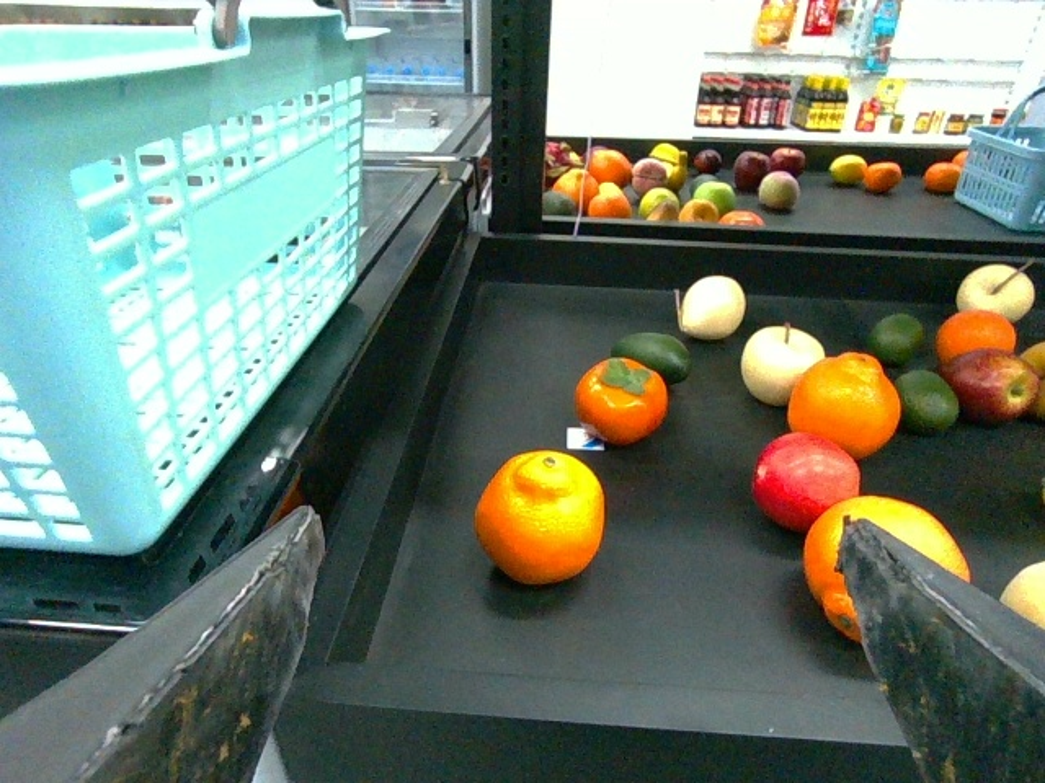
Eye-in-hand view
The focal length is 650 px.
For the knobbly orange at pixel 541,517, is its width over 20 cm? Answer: No
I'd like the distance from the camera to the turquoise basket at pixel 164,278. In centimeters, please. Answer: 26.4
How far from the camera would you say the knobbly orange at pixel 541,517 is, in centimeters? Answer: 46.6
